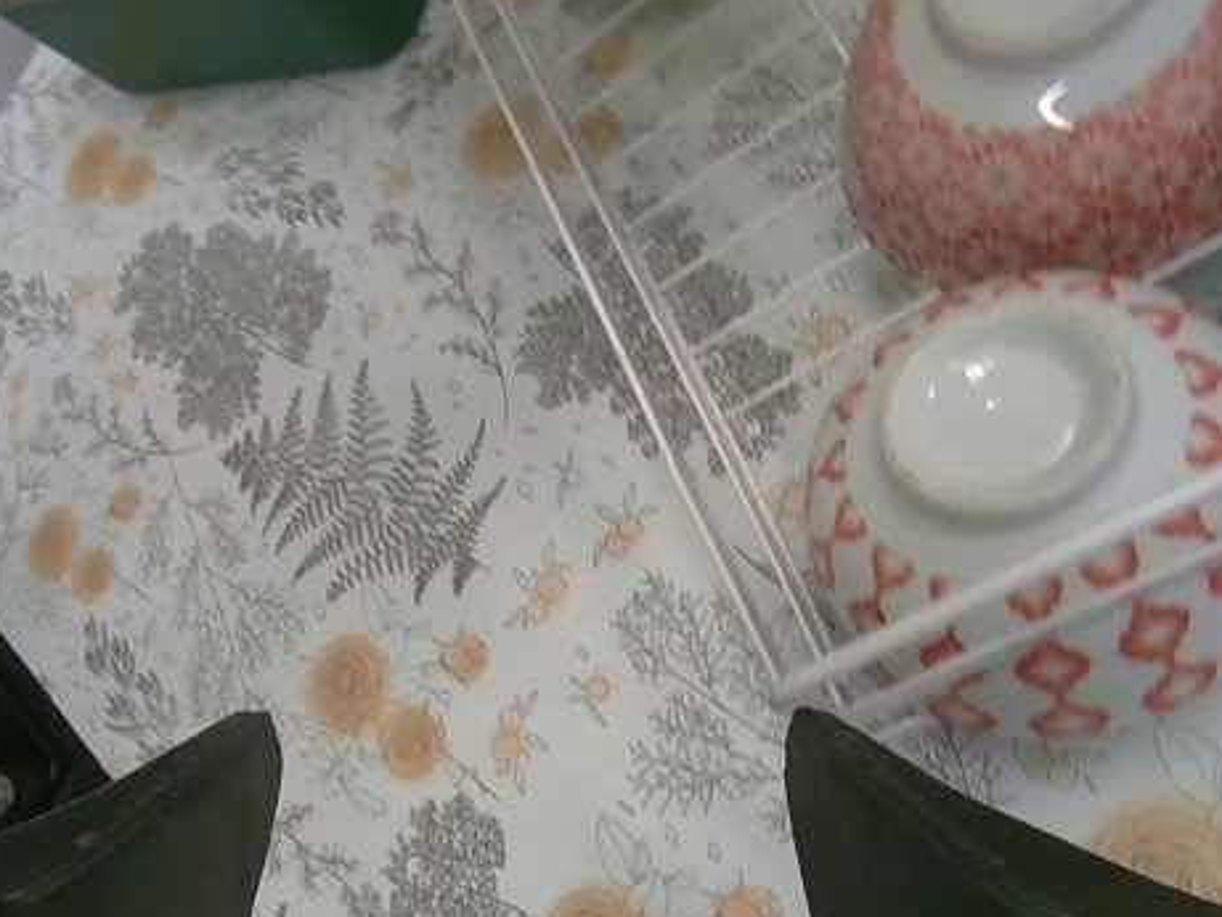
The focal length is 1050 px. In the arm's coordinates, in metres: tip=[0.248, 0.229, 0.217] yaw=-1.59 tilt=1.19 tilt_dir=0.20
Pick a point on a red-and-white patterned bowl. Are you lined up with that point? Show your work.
Red-and-white patterned bowl: at (1058, 109)
Spot straight below the gripper: (852, 810)
Offset right in the picture ≈ 0.081 m
Offset up in the picture ≈ 0.151 m
Picture right, in the arm's axes = (cos(yaw), sin(yaw)) = (cos(-1.59), sin(-1.59)) = (-0.019, -1.000)
Picture up, in the arm's axes = (-sin(yaw), cos(yaw)) = (1.000, -0.019)
Move = offset right * picture right + offset up * picture up = 0.081 * (-0.019, -1.000) + 0.151 * (1.000, -0.019) = (0.149, -0.084) m
Goal = tip + move = (0.248, 0.229) + (0.149, -0.084) = (0.397, 0.145) m
Length of the move = sqrt(0.149^2 + (-0.084)^2) = 0.171 m
Lined up (within 0.02 m)? 0.171 >= 0.02, so no
